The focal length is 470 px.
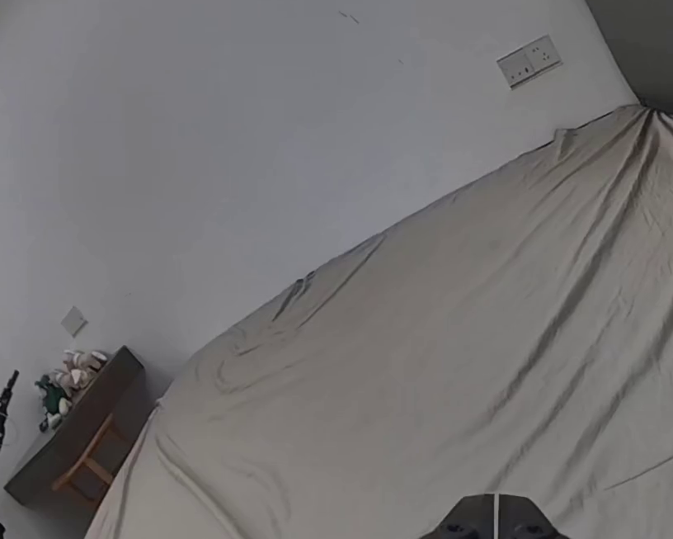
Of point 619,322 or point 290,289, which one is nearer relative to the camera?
point 619,322

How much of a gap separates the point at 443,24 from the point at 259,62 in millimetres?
586

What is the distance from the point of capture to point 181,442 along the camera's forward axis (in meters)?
1.23

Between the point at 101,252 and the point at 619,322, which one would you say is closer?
the point at 619,322

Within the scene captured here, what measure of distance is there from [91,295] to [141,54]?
41.81 inches

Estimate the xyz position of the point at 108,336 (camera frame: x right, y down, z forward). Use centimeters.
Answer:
(-110.5, 28.3, 211.7)

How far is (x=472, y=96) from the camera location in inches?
52.73

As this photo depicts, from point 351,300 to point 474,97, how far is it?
721 millimetres

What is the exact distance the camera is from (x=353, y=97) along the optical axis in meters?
1.43

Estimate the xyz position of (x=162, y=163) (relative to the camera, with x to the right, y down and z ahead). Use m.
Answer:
(-0.654, -0.384, 1.675)

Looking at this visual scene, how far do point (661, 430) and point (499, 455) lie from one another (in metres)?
0.18

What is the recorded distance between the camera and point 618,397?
1.305ft

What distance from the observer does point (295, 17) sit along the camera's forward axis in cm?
136.4

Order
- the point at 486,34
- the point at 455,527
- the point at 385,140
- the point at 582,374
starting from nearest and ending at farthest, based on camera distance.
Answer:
the point at 455,527 < the point at 582,374 < the point at 486,34 < the point at 385,140

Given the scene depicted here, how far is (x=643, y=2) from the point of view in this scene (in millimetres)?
719

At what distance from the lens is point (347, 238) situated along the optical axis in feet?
5.38

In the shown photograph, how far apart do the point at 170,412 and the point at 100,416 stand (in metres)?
0.52

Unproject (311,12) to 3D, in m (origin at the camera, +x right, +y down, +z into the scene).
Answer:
(-0.126, -0.783, 1.347)

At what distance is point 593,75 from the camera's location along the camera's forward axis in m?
1.21

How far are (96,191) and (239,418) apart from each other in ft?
4.05

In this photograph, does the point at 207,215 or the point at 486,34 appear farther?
the point at 207,215

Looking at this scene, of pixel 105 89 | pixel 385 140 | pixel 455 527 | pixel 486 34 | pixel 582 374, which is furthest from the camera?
pixel 105 89

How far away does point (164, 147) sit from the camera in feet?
5.41
